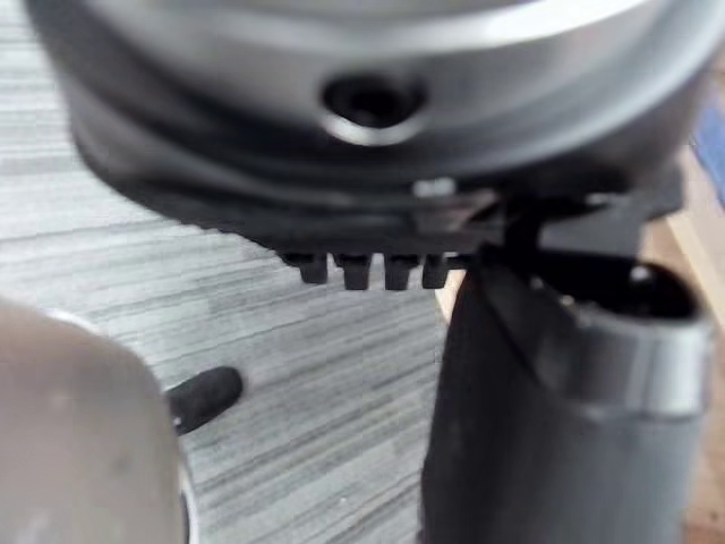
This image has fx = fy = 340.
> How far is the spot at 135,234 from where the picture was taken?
Around 52.3 centimeters.
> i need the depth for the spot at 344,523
Around 54.3 centimeters.
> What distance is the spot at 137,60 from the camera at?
Around 3.9 centimeters.
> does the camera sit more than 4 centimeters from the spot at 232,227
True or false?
True.
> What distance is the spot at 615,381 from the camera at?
Around 3.9 centimeters.
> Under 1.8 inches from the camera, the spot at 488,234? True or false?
False.
